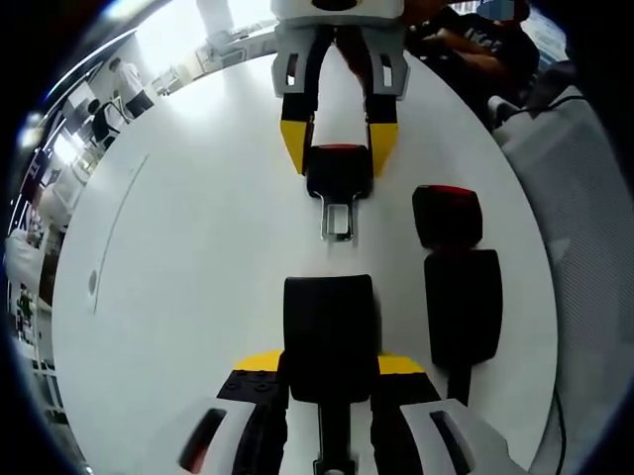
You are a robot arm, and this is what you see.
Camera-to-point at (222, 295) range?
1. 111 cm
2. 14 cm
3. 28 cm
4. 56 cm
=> 2
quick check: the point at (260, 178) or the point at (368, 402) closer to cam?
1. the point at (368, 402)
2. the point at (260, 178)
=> 1
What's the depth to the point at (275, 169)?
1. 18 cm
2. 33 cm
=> 1
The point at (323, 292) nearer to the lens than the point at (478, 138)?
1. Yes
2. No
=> 1
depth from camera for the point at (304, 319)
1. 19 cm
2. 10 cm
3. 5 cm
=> 2
